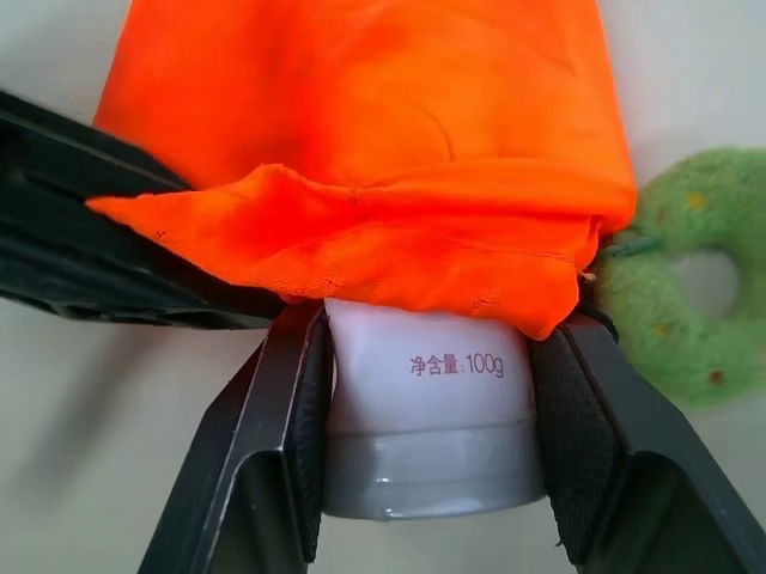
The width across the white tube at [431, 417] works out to 3.3 cm.
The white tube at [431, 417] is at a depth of 7.1 cm.
